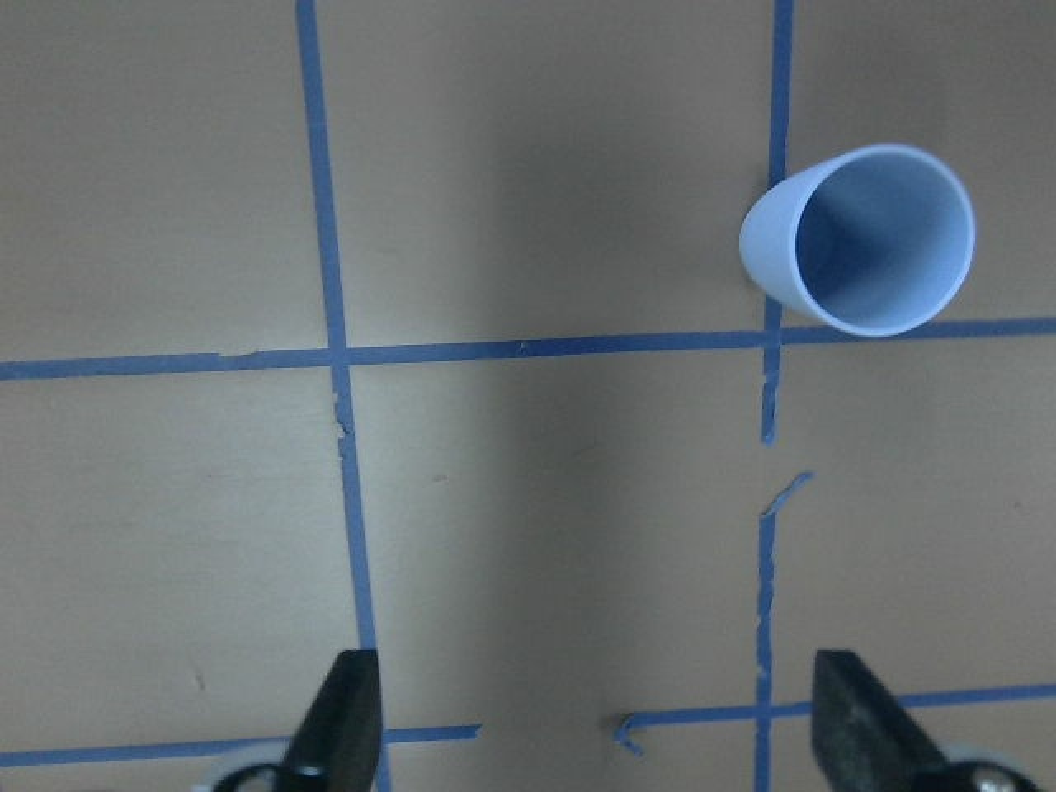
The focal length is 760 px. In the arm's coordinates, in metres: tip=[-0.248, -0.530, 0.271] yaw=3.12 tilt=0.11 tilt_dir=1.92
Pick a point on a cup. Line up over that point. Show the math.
Cup: pixel (860, 243)
Going straight down, the gripper lands at: (535, 401)
Error right in the image ~ 0.165 m
Error up in the image ~ 0.087 m
Image right, in the arm's axes = (cos(yaw), sin(yaw)) = (cos(3.12), sin(3.12)) = (-1.000, 0.022)
Image up, in the arm's axes = (-sin(yaw), cos(yaw)) = (-0.022, -1.000)
Move = error right * image right + error up * image up = 0.165 * (-1.000, 0.022) + 0.087 * (-0.022, -1.000) = (-0.167, -0.083) m
Goal = tip + move = (-0.248, -0.530) + (-0.167, -0.083) = (-0.415, -0.613) m
Distance to move = sqrt((-0.167)**2 + (-0.083)**2) = 0.186 m
Already lined up (within 0.02 m)? 0.186 >= 0.02, so no
